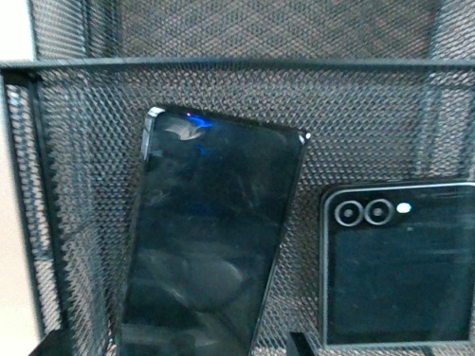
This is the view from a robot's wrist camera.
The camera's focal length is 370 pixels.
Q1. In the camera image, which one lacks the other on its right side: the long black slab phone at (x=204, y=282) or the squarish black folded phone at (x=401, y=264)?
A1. The squarish black folded phone.

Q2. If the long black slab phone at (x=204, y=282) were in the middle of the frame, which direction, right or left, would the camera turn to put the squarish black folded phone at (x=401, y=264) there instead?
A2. Right.

